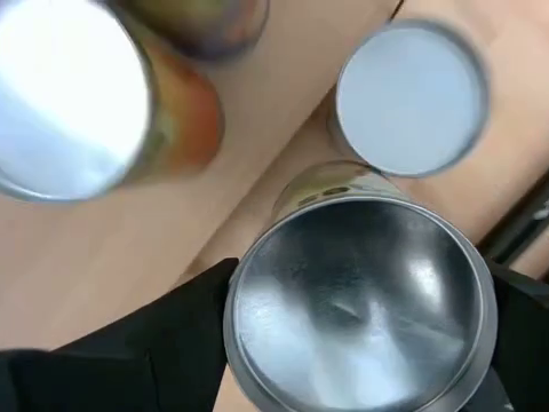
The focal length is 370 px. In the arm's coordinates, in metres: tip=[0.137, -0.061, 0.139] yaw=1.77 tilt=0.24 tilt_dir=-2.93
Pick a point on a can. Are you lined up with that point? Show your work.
Can: pixel (360, 308)
Spot straight below the gripper: (359, 270)
Offset right in the picture ≈ -0.002 m
Offset up in the picture ≈ -0.005 m
Picture right, in the arm's axes = (cos(yaw), sin(yaw)) = (cos(1.77), sin(1.77)) = (-0.198, 0.980)
Picture up, in the arm's axes = (-sin(yaw), cos(yaw)) = (-0.980, -0.198)
Move = offset right × picture right + offset up × picture up = -0.002 × (-0.198, 0.980) + (-0.005) × (-0.980, -0.198) = (0.005, -0.001) m
New position = tip + move = (0.137, -0.061) + (0.005, -0.001) = (0.142, -0.062) m
Length of the move = √(0.005² + (-0.001)²) = 0.005 m
Lined up (within 0.02 m)? 0.005 < 0.02, so yes
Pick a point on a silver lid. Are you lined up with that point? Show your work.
Silver lid: pixel (413, 87)
Spot straight below the gripper: (359, 270)
Offset right in the picture ≈ 0.027 m
Offset up in the picture ≈ 0.064 m
Picture right, in the arm's axes = (cos(yaw), sin(yaw)) = (cos(1.77), sin(1.77)) = (-0.198, 0.980)
Picture up, in the arm's axes = (-sin(yaw), cos(yaw)) = (-0.980, -0.198)
Move = offset right × picture right + offset up × picture up = 0.027 × (-0.198, 0.980) + 0.064 × (-0.980, -0.198) = (-0.068, 0.014) m
New position = tip + move = (0.137, -0.061) + (-0.068, 0.014) = (0.069, -0.047) m
Length of the move = √((-0.068)² + 0.014²) = 0.069 m
Lined up (within 0.02 m)? 0.069 ≥ 0.02, so no
